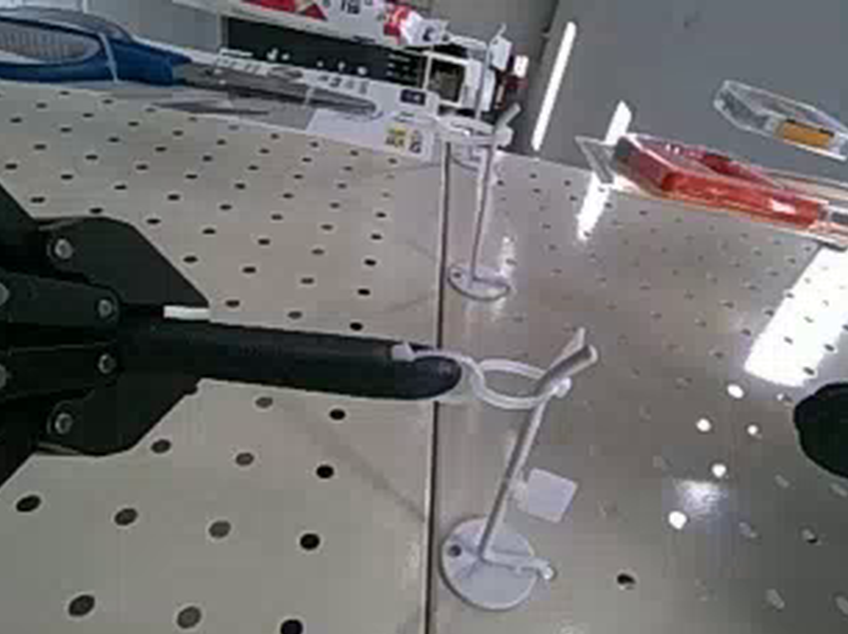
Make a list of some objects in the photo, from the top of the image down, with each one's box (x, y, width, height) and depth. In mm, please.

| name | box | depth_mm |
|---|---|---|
| white plastic display hook | [448, 106, 72, 194] | 337 |
| red plastic package | [614, 133, 212, 95] | 278 |
| white plastic display hook | [439, 331, 159, 281] | 202 |

